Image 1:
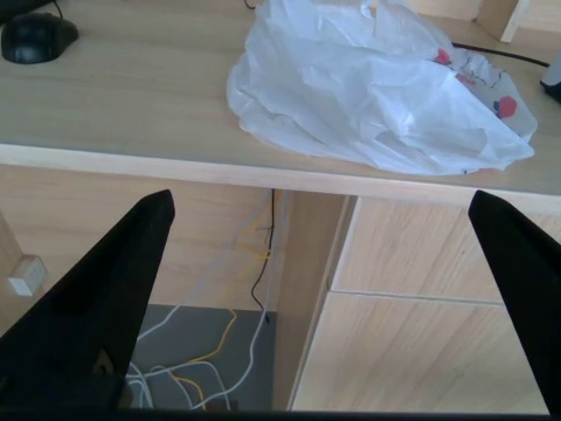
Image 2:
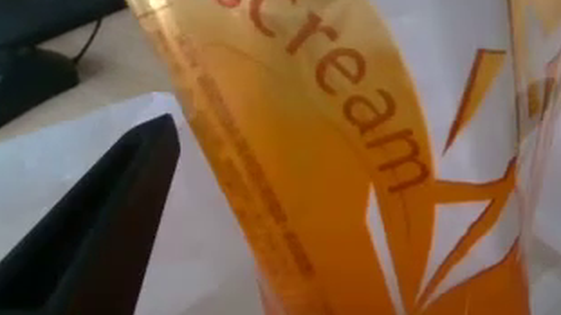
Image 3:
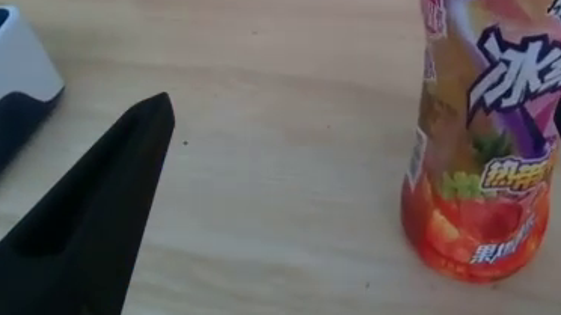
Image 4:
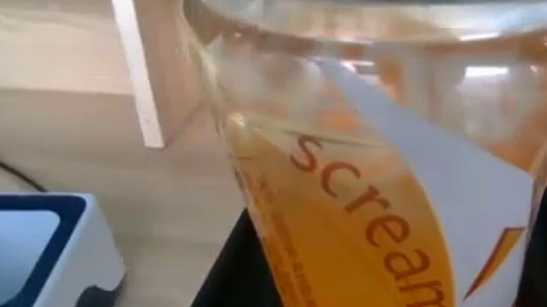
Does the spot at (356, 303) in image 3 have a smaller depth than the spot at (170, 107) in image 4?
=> yep
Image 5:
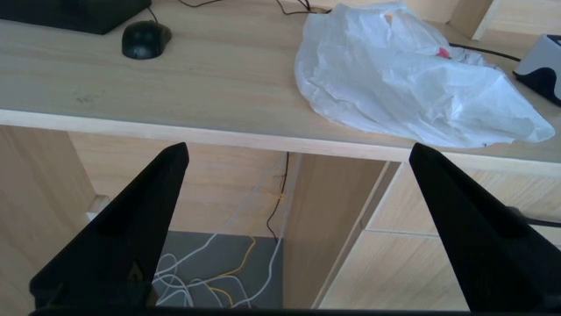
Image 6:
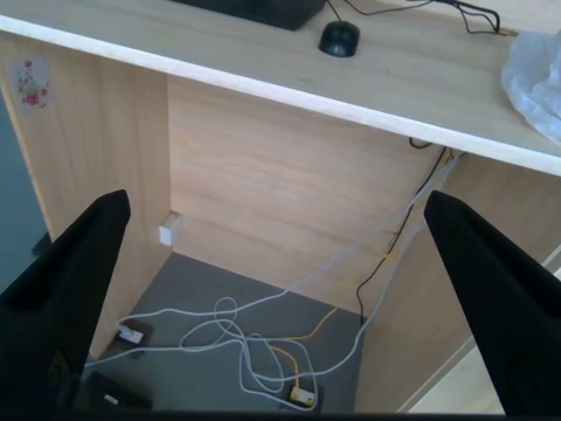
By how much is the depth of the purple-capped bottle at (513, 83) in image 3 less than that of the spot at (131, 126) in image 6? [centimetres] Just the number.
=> 71.2
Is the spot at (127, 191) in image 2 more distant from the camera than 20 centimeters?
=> nope
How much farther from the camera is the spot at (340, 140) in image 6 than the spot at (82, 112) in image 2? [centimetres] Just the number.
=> 61.2
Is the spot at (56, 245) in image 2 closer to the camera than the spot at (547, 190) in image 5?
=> yep
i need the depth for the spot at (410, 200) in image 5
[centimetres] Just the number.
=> 36.1
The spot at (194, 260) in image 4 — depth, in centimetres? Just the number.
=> 37.1
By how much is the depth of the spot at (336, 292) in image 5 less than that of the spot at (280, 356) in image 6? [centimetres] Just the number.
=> 61.7
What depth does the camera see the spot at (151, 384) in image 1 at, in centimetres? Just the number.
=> 106.5
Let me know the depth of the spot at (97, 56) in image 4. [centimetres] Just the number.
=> 58.8
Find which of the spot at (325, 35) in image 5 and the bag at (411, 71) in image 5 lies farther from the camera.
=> spot at (325, 35) in image 5
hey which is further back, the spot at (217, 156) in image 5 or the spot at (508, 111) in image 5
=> spot at (217, 156) in image 5
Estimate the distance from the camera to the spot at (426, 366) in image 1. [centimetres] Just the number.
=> 50.7
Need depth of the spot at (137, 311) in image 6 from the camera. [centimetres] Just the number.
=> 118.7
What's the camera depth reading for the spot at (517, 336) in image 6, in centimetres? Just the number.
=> 9.0
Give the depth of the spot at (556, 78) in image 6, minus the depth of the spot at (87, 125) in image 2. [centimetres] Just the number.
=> 12.1
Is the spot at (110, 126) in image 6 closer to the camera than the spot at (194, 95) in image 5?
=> nope
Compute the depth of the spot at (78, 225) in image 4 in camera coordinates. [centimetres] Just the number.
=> 31.1
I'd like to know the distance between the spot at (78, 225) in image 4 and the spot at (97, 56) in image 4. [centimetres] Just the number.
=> 31.7
